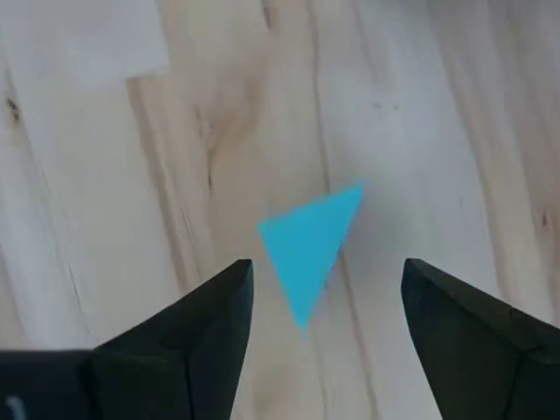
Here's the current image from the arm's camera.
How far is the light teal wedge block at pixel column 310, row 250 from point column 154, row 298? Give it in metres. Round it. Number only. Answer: 0.07
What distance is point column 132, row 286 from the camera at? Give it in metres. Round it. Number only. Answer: 0.17
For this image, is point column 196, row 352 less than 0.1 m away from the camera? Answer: Yes.
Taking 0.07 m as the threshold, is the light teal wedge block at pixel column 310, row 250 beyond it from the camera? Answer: Yes.
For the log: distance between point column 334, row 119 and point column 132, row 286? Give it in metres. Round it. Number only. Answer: 0.12
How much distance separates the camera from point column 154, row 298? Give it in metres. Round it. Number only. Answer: 0.17
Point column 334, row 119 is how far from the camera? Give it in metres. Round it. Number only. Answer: 0.16
